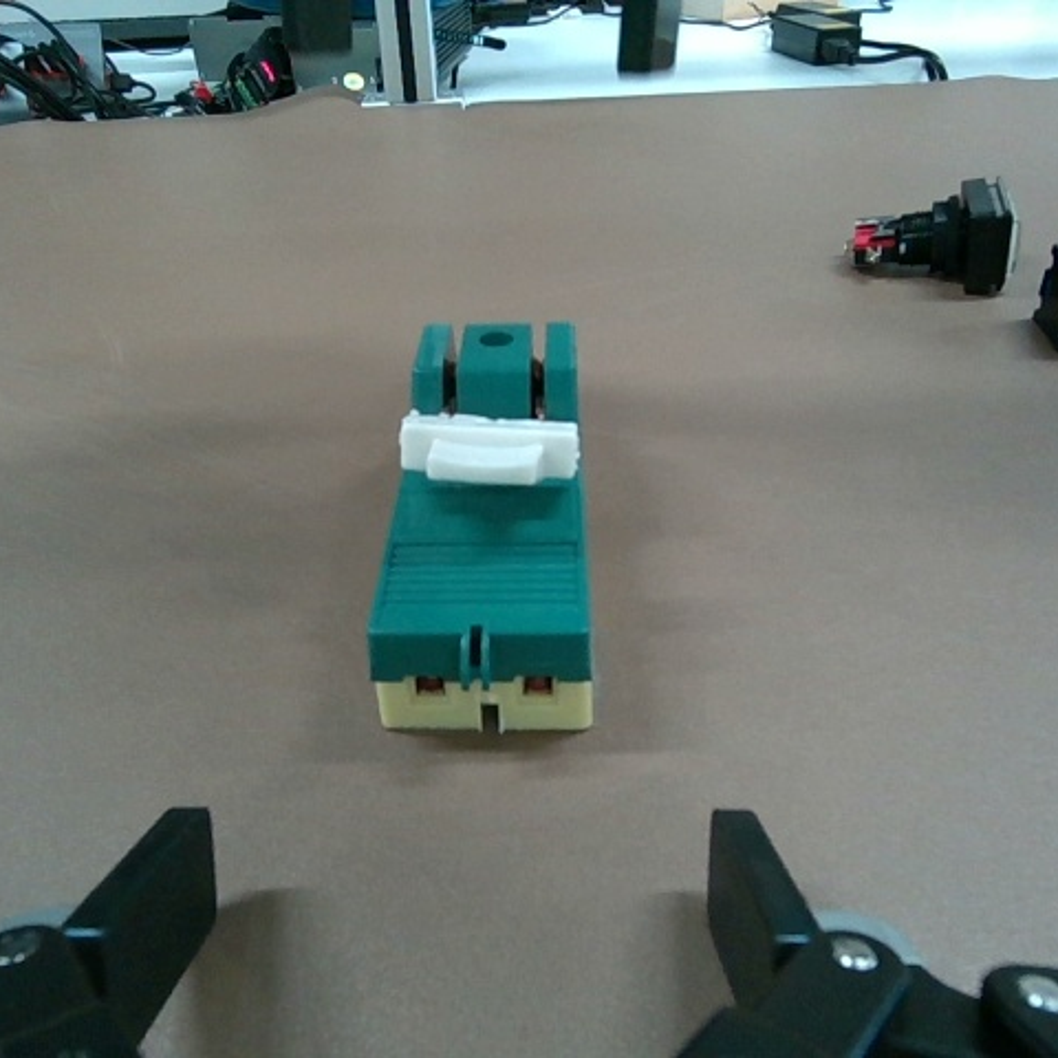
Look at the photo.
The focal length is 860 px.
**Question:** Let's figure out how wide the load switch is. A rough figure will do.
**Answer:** In reality, the load switch is 4 centimetres wide.

